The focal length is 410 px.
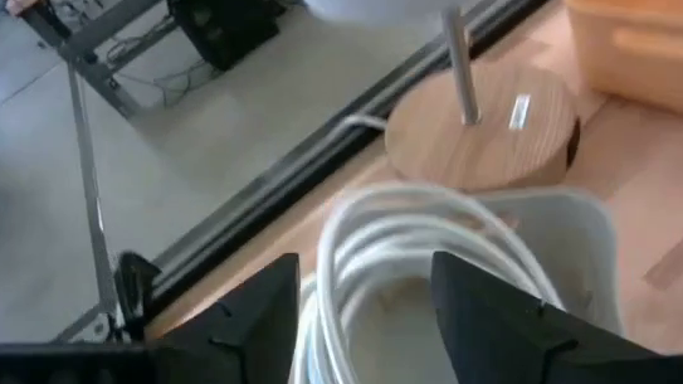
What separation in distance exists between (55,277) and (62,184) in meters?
0.860

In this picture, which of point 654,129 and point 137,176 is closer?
point 654,129

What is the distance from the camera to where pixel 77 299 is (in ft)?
6.162

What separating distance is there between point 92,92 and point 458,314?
4048 millimetres

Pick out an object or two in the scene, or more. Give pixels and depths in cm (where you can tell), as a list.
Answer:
- white cable coil (355, 238)
- white bin (590, 223): 20.3 cm

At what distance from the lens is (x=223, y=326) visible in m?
0.065

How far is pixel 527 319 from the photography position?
0.223ft

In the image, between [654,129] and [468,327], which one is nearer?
[468,327]

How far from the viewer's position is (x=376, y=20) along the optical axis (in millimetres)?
224

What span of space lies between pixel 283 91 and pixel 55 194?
1679 millimetres

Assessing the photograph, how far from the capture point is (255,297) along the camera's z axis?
0.252 ft

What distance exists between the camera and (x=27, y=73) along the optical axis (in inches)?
161.10

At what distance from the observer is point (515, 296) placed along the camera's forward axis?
7.7cm

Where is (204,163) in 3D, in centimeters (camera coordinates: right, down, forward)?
(-73.0, -15.3, 213.8)

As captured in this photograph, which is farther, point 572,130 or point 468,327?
point 572,130

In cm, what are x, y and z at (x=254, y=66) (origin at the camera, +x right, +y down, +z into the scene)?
(-55.8, -80.4, 259.1)

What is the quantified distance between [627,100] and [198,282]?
1.283 ft

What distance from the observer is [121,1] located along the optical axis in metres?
2.358
